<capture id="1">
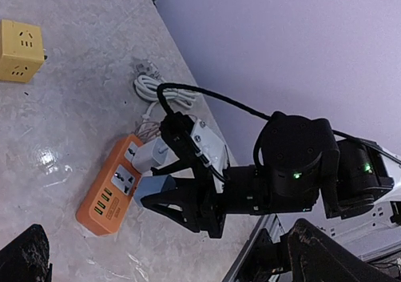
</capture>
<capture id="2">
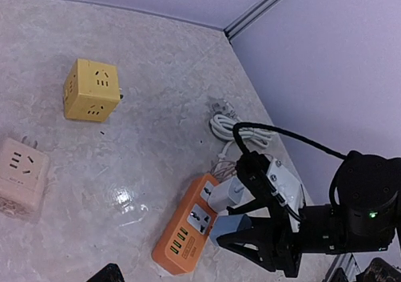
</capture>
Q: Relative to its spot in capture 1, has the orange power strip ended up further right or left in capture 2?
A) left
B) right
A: B
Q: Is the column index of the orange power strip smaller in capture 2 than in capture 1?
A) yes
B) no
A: B
